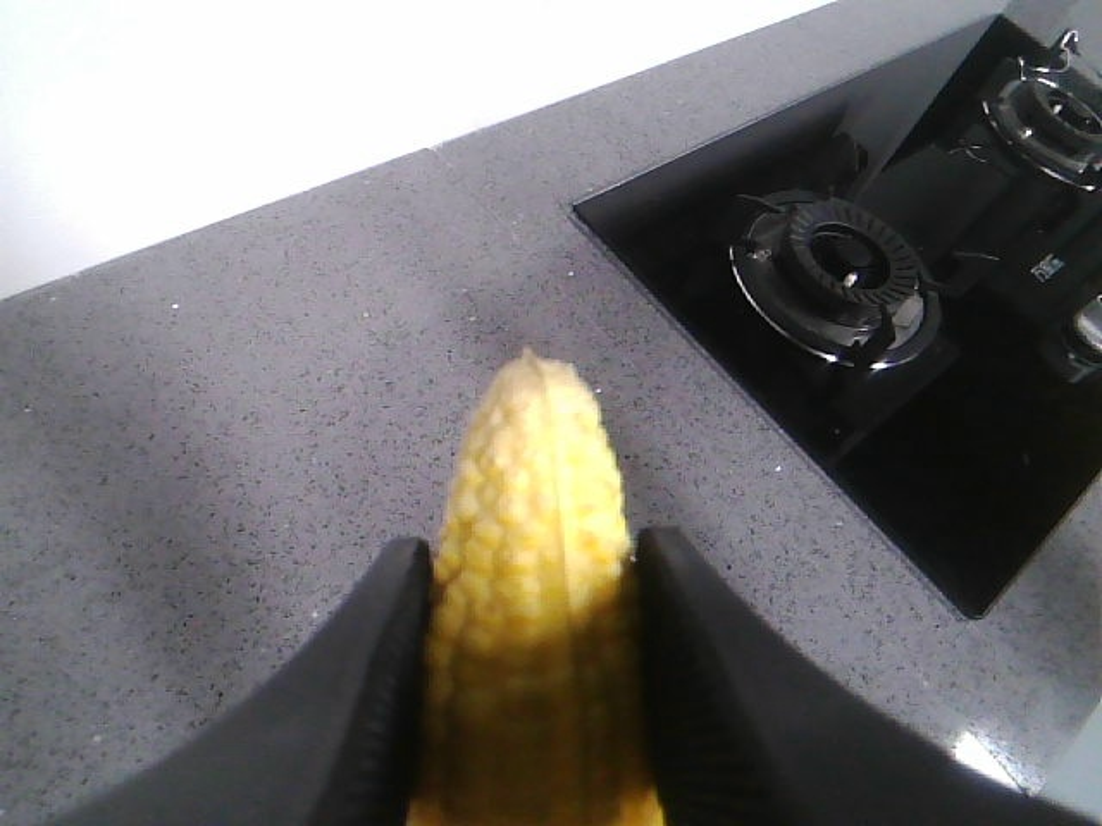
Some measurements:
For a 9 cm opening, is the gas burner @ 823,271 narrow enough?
No.
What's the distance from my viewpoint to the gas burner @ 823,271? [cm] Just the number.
62.9
